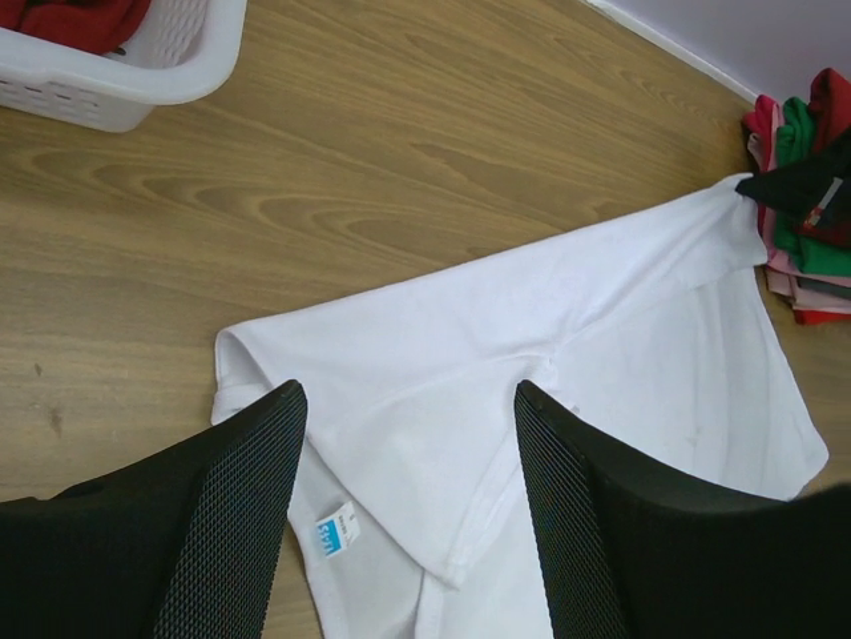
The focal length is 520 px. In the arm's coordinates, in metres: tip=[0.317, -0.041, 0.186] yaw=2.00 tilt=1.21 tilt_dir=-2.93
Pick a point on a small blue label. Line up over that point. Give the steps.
Small blue label: pixel (329, 535)
Spot straight below the gripper: (266, 430)
Gap right in the image ≈ 0.040 m
Gap up in the image ≈ -0.058 m
Image right, in the arm's axes = (cos(yaw), sin(yaw)) = (cos(2.00), sin(2.00)) = (-0.416, 0.909)
Image up, in the arm's axes = (-sin(yaw), cos(yaw)) = (-0.909, -0.416)
Move = gap right × image right + gap up × image up = 0.040 × (-0.416, 0.909) + (-0.058) × (-0.909, -0.416) = (0.036, 0.060) m
Target = tip + move = (0.317, -0.041) + (0.036, 0.060) = (0.353, 0.019) m
Distance to move = √(0.036² + 0.060²) = 0.070 m
Already lined up (within 0.02 m)? 0.070 ≥ 0.02, so no
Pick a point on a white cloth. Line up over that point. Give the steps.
White cloth: pixel (630, 316)
Spot straight below the gripper: (266, 430)
Gap right in the image ≈ 0.313 m
Gap up in the image ≈ 0.112 m
Image right, in the arm's axes = (cos(yaw), sin(yaw)) = (cos(2.00), sin(2.00)) = (-0.416, 0.909)
Image up, in the arm's axes = (-sin(yaw), cos(yaw)) = (-0.909, -0.416)
Move = gap right × image right + gap up × image up = 0.313 × (-0.416, 0.909) + 0.112 × (-0.909, -0.416) = (-0.232, 0.238) m
Target = tip + move = (0.317, -0.041) + (-0.232, 0.238) = (0.085, 0.197) m
Distance to move = √((-0.232)² + 0.238²) = 0.332 m
Already lined up (within 0.02 m)? 0.332 ≥ 0.02, so no
